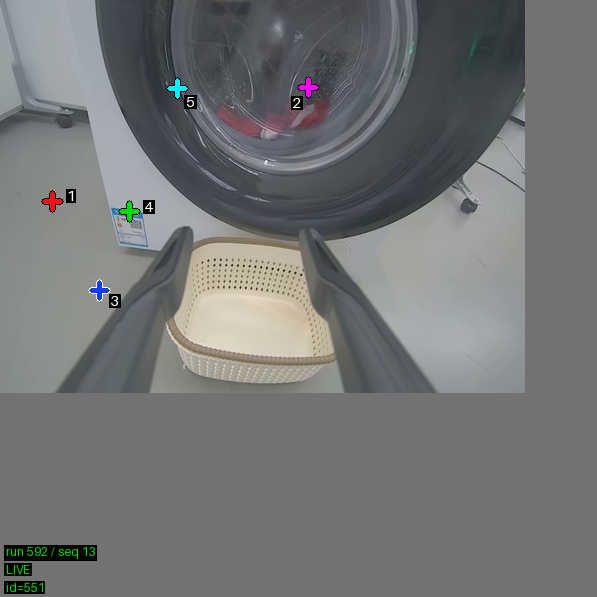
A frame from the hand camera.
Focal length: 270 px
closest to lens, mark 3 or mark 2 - Mark 2.
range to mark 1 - 687 millimetres.
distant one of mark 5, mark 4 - Mark 4.
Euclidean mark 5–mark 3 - 421 millimetres.
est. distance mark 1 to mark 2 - 717 millimetres.
